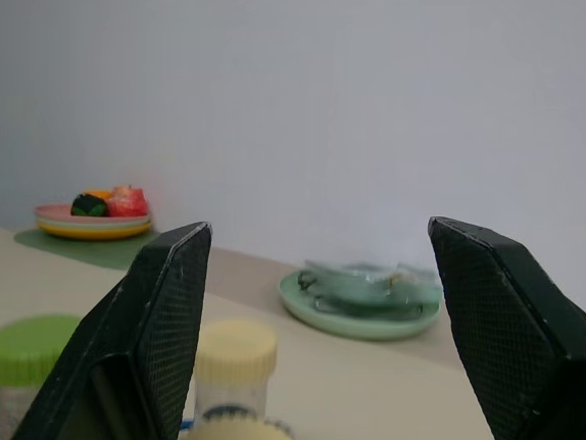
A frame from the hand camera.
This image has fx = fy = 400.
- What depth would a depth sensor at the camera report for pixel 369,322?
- 0.416 metres
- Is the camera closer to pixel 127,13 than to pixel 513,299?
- no
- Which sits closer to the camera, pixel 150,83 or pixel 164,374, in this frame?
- pixel 164,374
